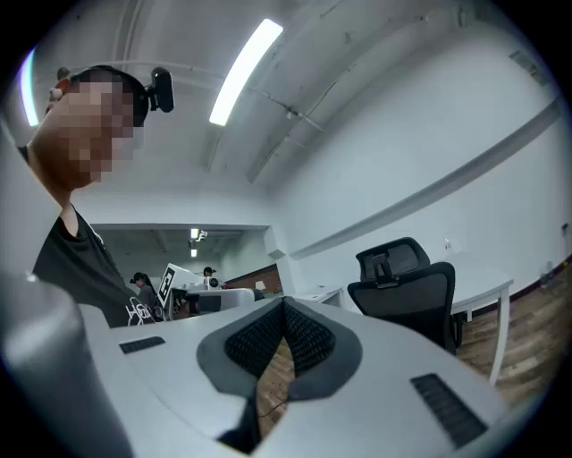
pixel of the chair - (407, 291)
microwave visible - False
